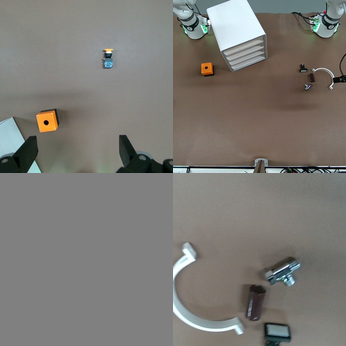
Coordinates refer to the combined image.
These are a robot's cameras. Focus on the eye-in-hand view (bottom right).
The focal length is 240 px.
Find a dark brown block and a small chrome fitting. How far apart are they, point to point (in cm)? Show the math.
Dark brown block: at (255, 301), depth ~ 41.9 cm
Small chrome fitting: at (283, 271), depth ~ 40.0 cm
Gap across the image ~ 6.8 cm
Depth gap = 41.9 - 40.0 = 1.9 cm
Total distance = sqrt(gap across the image**2 + depth gap**2) = sqrt(6.8**2 + 1.9**2) = 7.1 cm
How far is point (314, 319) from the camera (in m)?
0.466
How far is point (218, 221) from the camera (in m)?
0.379
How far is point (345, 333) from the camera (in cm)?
48.0
